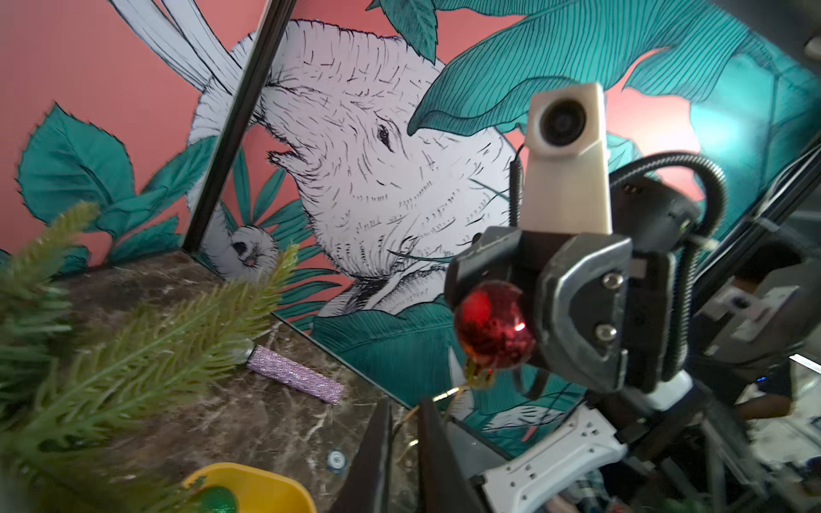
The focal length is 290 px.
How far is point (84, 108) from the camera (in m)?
0.426
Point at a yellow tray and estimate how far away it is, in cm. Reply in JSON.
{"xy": [266, 492], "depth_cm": 35.6}
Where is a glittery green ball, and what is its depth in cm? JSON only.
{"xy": [209, 494], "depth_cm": 32.1}
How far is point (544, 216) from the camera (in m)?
0.159
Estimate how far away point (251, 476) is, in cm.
34.7
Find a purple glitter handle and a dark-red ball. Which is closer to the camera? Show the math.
Purple glitter handle: at (266, 362), depth ≈ 52.8 cm
Dark-red ball: at (497, 340), depth ≈ 8.5 cm
Compare the depths: 8.5 < 52.8
Closer: dark-red ball
